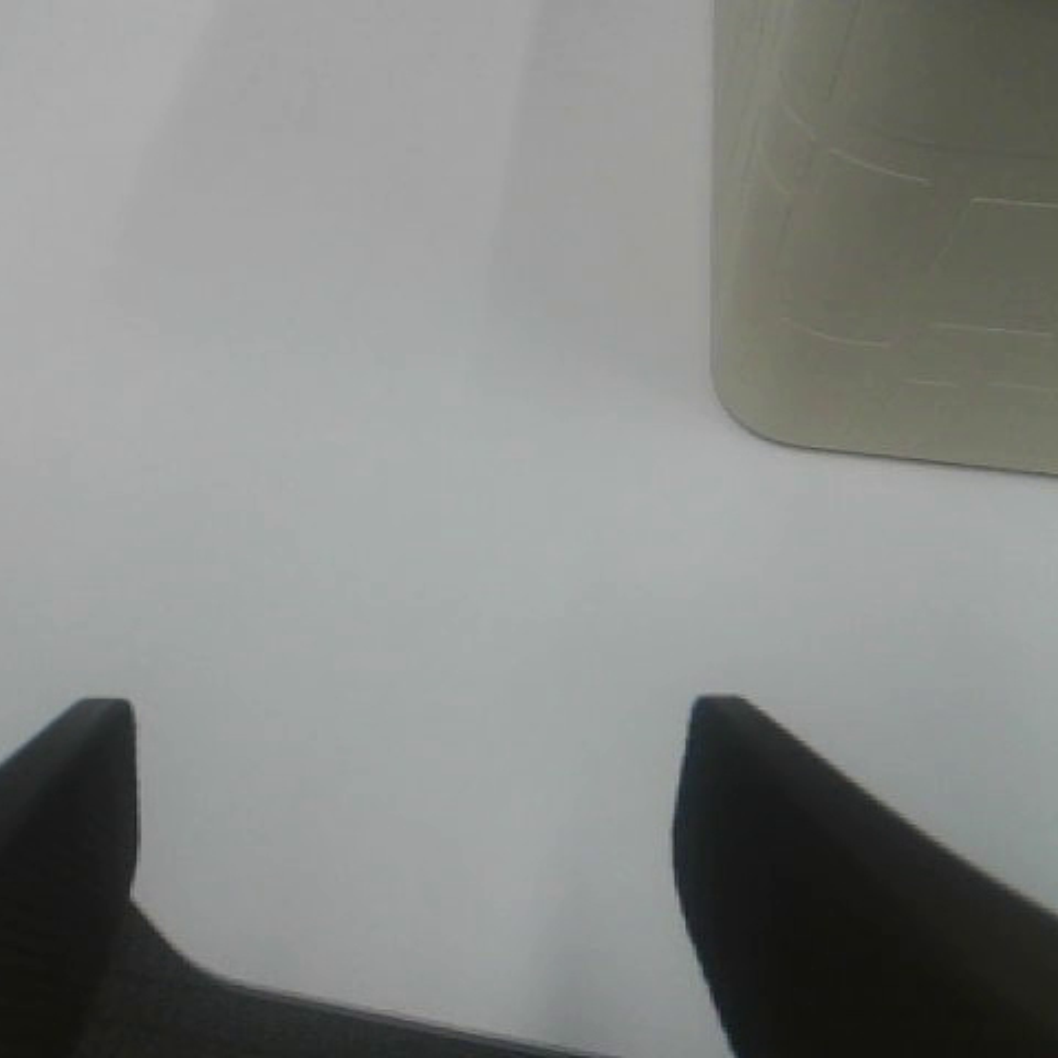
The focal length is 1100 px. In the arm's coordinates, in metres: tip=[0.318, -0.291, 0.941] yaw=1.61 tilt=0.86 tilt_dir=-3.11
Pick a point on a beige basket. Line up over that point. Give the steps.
Beige basket: at (911, 221)
Spot straight below the gripper: (383, 967)
Error right in the image ≈ 0.141 m
Error up in the image ≈ 0.176 m
Image right, in the arm's axes = (cos(yaw), sin(yaw)) = (cos(1.61), sin(1.61)) = (-0.039, 0.999)
Image up, in the arm's axes = (-sin(yaw), cos(yaw)) = (-0.999, -0.039)
Move = error right * image right + error up * image up = 0.141 * (-0.039, 0.999) + 0.176 * (-0.999, -0.039) = (-0.181, 0.134) m
Target = tip + move = (0.318, -0.291) + (-0.181, 0.134) = (0.137, -0.157) m
Length of the move = sqrt((-0.181)^2 + 0.134^2) = 0.225 m
Already lined up (within 0.02 m)? 0.225 >= 0.02, so no
